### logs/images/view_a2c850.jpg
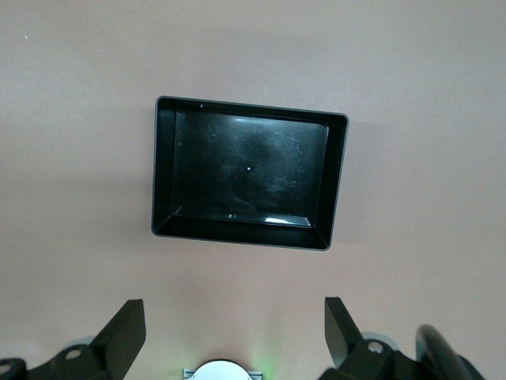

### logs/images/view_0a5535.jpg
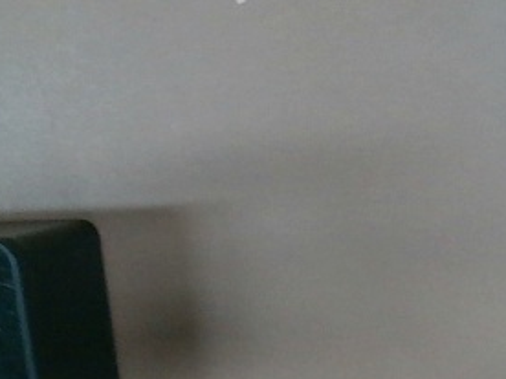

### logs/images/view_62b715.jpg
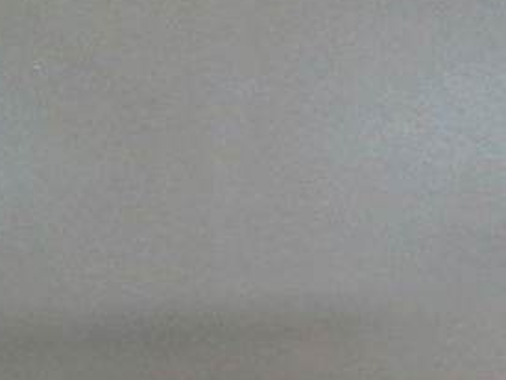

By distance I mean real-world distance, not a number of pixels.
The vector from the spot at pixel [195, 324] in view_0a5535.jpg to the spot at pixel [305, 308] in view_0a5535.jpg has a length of 0.072 meters.
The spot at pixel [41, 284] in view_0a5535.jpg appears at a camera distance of 0.355 meters.
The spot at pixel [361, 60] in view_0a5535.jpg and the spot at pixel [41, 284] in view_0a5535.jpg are 0.204 meters apart.
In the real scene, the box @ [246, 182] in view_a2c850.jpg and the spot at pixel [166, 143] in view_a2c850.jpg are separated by 0.173 meters, point to point.
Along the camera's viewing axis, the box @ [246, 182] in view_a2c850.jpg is 0.627 meters out.
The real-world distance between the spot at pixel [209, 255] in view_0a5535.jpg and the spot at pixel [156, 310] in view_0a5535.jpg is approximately 0.052 meters.
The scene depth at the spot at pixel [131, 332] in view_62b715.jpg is 0.667 meters.
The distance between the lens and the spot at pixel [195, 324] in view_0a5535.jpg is 0.442 meters.
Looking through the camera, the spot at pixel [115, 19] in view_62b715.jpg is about 0.670 meters away.
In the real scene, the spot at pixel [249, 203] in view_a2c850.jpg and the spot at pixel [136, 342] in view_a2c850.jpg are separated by 0.501 meters, point to point.
